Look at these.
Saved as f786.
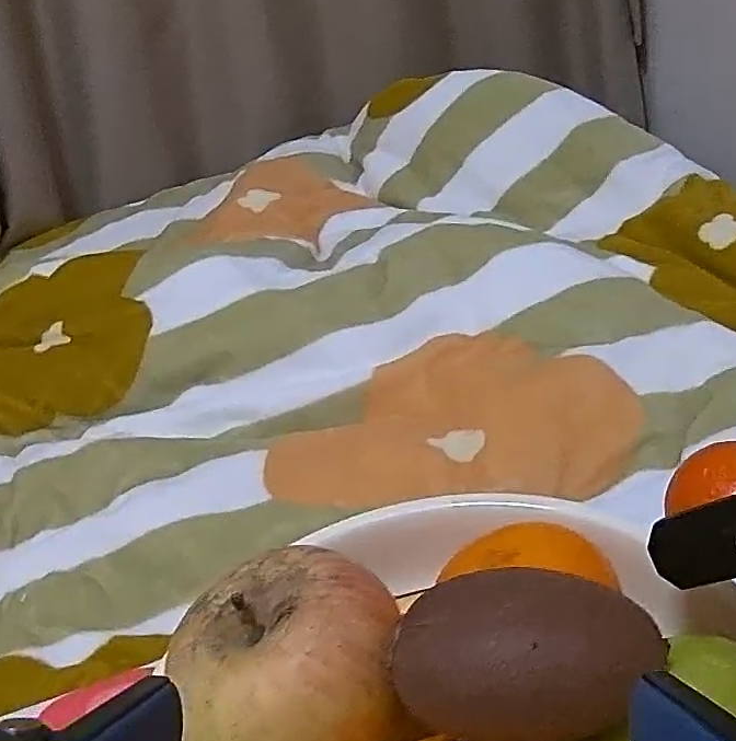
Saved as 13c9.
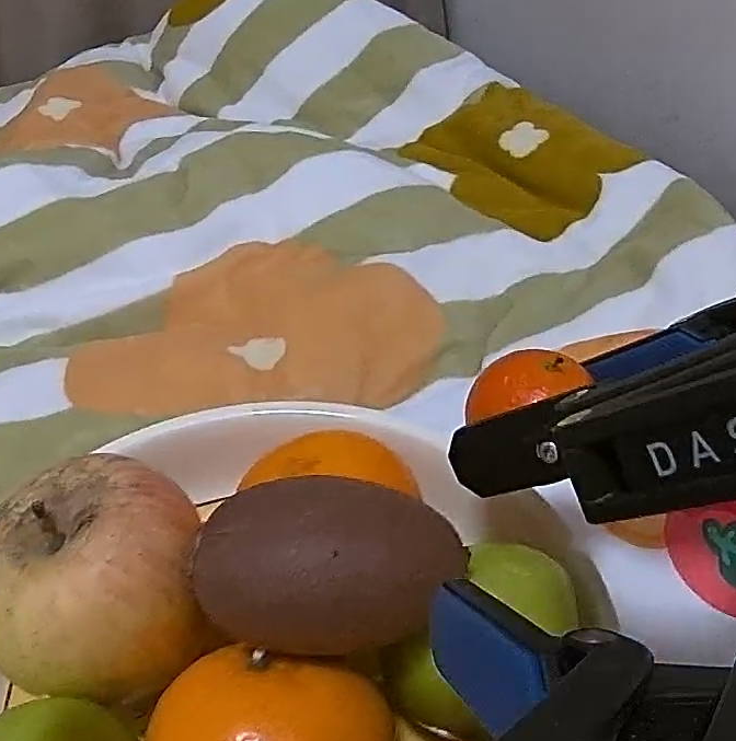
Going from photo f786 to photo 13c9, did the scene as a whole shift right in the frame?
no

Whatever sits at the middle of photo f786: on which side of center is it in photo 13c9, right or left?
left

